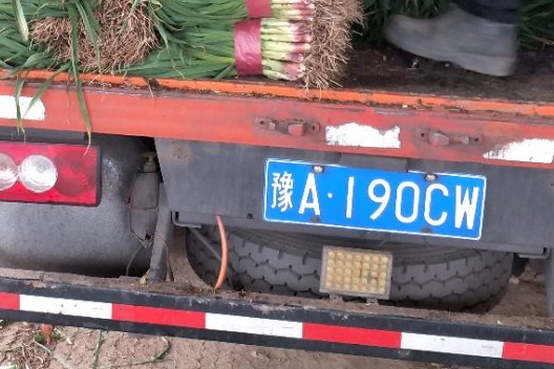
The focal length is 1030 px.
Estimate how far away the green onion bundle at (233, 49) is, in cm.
228.9
